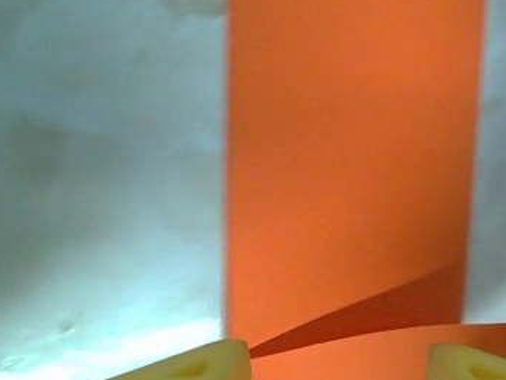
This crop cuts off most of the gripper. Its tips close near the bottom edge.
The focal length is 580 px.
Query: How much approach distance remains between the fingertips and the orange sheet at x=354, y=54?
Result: 3.2 in
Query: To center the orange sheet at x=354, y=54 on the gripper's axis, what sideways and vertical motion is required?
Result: right: 0.2 in; up: 1.2 in
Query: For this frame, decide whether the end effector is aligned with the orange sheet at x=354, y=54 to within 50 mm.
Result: yes
